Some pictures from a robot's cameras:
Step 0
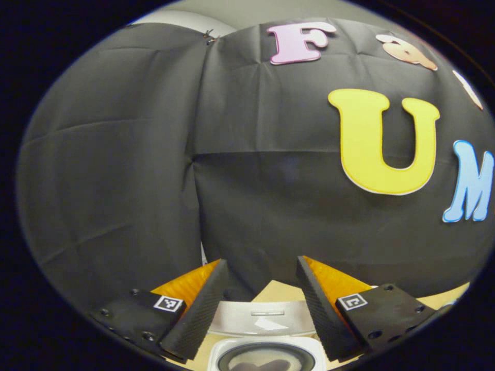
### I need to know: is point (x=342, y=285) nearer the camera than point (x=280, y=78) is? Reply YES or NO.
YES.

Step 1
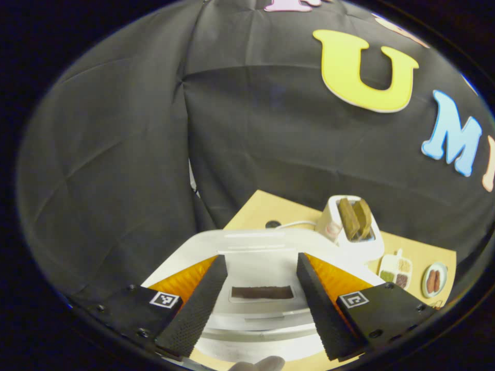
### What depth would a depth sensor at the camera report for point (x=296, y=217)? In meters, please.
Point (x=296, y=217) has a depth from the camera of 0.590 m.

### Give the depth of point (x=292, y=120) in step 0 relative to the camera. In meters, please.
Seen from the camera, point (x=292, y=120) in step 0 lies at a depth of 0.451 m.

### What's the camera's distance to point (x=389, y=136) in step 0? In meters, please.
The camera is separated from point (x=389, y=136) in step 0 by 0.308 m.

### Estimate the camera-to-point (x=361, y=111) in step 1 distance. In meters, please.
Point (x=361, y=111) in step 1 is at a depth of 0.368 m.

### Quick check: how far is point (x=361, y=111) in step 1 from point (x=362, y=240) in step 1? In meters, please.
The 3D distance between point (x=361, y=111) in step 1 and point (x=362, y=240) in step 1 comes to 0.428 m.

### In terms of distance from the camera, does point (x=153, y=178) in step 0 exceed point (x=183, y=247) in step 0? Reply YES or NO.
NO.

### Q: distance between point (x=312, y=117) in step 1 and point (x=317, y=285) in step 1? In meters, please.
Point (x=312, y=117) in step 1 and point (x=317, y=285) in step 1 sit about 0.515 m from each other.

